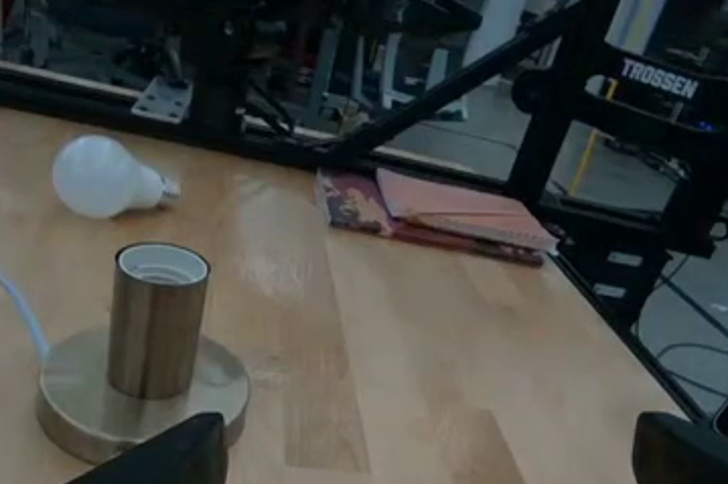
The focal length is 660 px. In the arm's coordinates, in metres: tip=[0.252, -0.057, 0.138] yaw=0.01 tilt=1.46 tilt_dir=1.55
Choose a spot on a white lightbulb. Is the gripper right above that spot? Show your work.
White lightbulb: pixel (106, 175)
Where the gripper would land: below the image
Error right in the image: about -0.184 m
Error up in the image: about 0.381 m
Image right, in the arm's axes = (cos(yaw), sin(yaw)) = (cos(0.01), sin(0.01)) = (1.000, 0.010)
Image up, in the arm's axes = (-sin(yaw), cos(yaw)) = (-0.010, 1.000)
Move = error right * image right + error up * image up = -0.184 * (1.000, 0.010) + 0.381 * (-0.010, 1.000) = (-0.188, 0.379) m
Goal = tip + move = (0.252, -0.057) + (-0.188, 0.379) = (0.064, 0.322) m
Length of the move = sqrt((-0.188)^2 + 0.379^2) = 0.423 m
Lined up (within 0.02 m)? 0.423 >= 0.02, so no
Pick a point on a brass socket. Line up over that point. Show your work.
Brass socket: pixel (153, 341)
Where the gripper would land: below the image
Error right in the image: about -0.087 m
Error up in the image: about 0.173 m
Image right, in the arm's axes = (cos(yaw), sin(yaw)) = (cos(0.01), sin(0.01)) = (1.000, 0.010)
Image up, in the arm's axes = (-sin(yaw), cos(yaw)) = (-0.010, 1.000)
Move = error right * image right + error up * image up = -0.087 * (1.000, 0.010) + 0.173 * (-0.010, 1.000) = (-0.089, 0.172) m
Goal = tip + move = (0.252, -0.057) + (-0.089, 0.172) = (0.163, 0.115) m
Length of the move = sqrt((-0.089)^2 + 0.172^2) = 0.194 m
Lined up before moving (within 0.02 m)? 0.194 >= 0.02, so no
